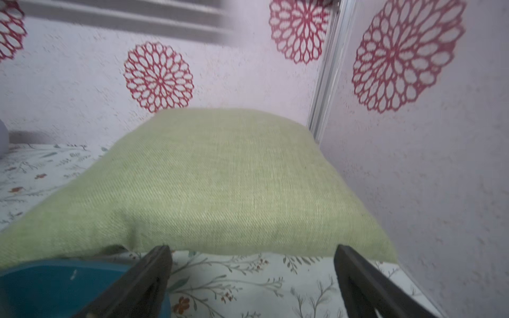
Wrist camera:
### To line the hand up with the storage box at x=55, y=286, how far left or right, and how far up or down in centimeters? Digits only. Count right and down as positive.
(-17.3, 7.7)

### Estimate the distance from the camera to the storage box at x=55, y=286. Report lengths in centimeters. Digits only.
15.5

